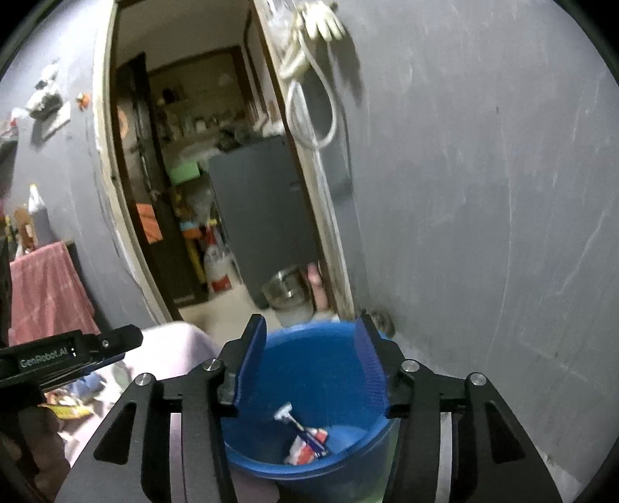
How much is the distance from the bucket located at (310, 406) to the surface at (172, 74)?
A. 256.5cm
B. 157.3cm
A. 256.5cm
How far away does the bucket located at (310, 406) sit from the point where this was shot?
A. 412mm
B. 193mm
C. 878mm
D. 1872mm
A. 412mm
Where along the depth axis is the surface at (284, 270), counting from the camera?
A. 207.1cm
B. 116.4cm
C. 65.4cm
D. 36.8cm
B. 116.4cm
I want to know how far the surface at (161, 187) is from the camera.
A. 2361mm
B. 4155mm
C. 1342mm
C. 1342mm
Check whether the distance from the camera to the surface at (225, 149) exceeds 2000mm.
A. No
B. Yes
A. No
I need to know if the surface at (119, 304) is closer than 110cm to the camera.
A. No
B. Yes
B. Yes
